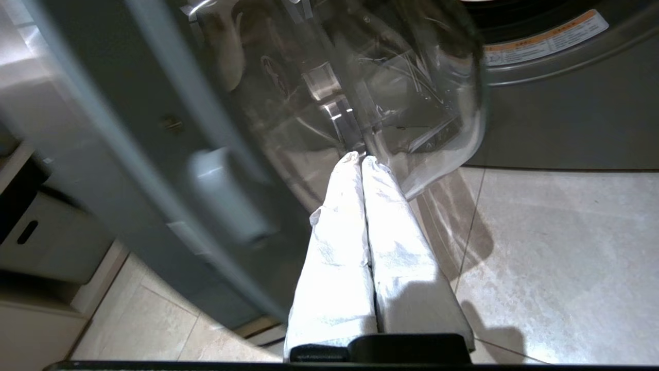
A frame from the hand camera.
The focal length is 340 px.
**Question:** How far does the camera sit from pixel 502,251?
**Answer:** ~69 centimetres

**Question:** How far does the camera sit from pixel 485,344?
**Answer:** ~62 centimetres

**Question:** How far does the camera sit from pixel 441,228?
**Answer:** ~77 centimetres

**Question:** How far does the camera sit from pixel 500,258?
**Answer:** ~68 centimetres

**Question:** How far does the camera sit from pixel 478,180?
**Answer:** ~78 centimetres

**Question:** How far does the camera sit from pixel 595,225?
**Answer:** ~64 centimetres

